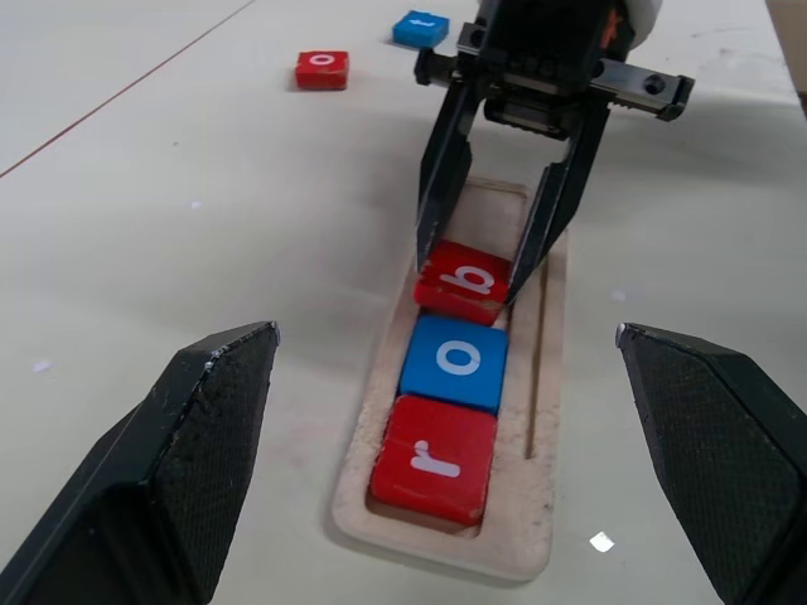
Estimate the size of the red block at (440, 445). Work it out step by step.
True span ~ 3.2 cm
Edges: (422, 512), (451, 405)
Apparent span = sqrt((451 - 422)**2 + (512 - 405)**2) = 111 px
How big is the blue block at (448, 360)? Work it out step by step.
True span ~ 3.1 cm
Edges: (407, 351), (502, 372)
Apparent span = sqrt((502 - 407)**2 + (372 - 351)**2) = 97 px
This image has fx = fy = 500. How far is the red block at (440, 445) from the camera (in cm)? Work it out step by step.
Distance = focal length * true span / apparent span = 500 * 3.2 / 111 = 14.4 cm
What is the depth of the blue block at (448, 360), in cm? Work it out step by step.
Distance = focal length * true span / apparent span = 500 * 3.1 / 97 = 16.0 cm
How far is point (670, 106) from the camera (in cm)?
15.3
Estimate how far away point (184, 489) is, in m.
0.064
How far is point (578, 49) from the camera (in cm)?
15.0
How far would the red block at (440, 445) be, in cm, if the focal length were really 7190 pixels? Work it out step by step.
Distance = focal length * true span / apparent span = 7190 * 3.2 / 111 = 207.3 cm
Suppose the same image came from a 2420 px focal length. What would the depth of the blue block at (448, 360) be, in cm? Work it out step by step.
Distance = focal length * true span / apparent span = 2420 * 3.1 / 97 = 77.3 cm
